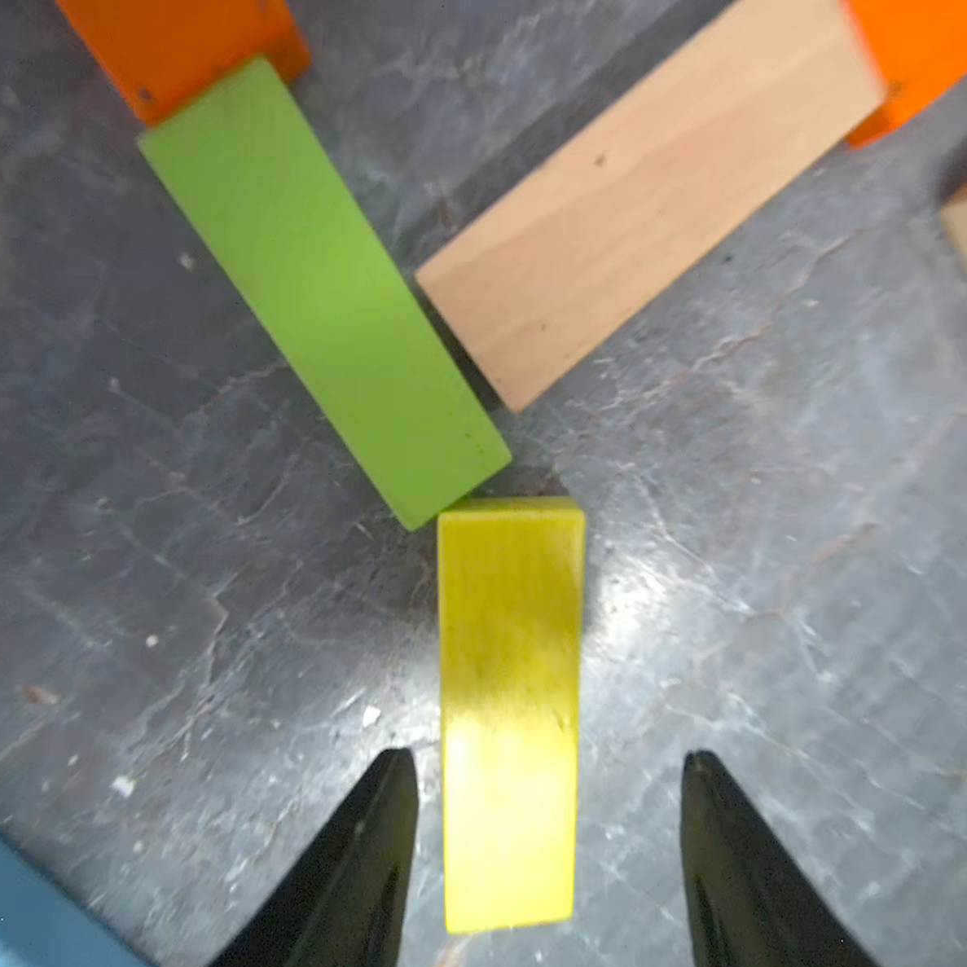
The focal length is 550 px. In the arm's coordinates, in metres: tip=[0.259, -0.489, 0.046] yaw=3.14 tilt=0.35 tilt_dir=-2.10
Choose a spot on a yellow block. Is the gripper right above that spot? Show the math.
Yellow block: at (512, 544)
Where the gripper would land: (527, 715)
Offset right in the image ≈ -0.003 m
Offset up in the image ≈ 0.035 m
Image right, in the arm's axes = (cos(yaw), sin(yaw)) = (cos(3.14), sin(3.14)) = (-1.000, 0.002)
Image up, in the arm's axes = (-sin(yaw), cos(yaw)) = (-0.002, -1.000)
Move = offset right · image right + offset up · image up = -0.003 · (-1.000, 0.002) + 0.035 · (-0.002, -1.000) = (0.003, -0.035) m
New position = tip + move = (0.259, -0.489) + (0.003, -0.035) = (0.262, -0.524) m
Length of the move = √(0.003² + (-0.035)²) = 0.035 m
Lined up (within 0.02 m)? 0.035 ≥ 0.02, so no
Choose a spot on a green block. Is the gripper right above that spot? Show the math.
Green block: at (235, 154)
Where the gripper would land: (527, 715)
Offset right in the image ≈ -0.047 m
Offset up in the image ≈ 0.099 m
Image right, in the arm's axes = (cos(yaw), sin(yaw)) = (cos(3.14), sin(3.14)) = (-1.000, 0.002)
Image up, in the arm's axes = (-sin(yaw), cos(yaw)) = (-0.002, -1.000)
Move = offset right · image right + offset up · image up = -0.047 · (-1.000, 0.002) + 0.099 · (-0.002, -1.000) = (0.047, -0.099) m
New position = tip + move = (0.259, -0.489) + (0.047, -0.099) = (0.306, -0.588) m
Length of the move = √(0.047² + (-0.099)²) = 0.110 m
Lined up (within 0.02 m)? 0.110 ≥ 0.02, so no
